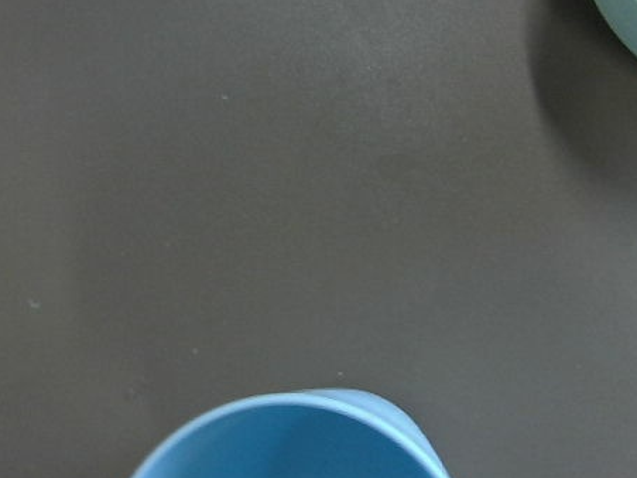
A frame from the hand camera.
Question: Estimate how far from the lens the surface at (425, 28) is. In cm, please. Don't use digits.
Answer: twenty-two centimetres

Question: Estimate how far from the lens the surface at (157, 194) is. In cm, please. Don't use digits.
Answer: twenty-two centimetres

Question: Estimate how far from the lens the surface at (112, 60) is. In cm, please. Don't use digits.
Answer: twenty-three centimetres

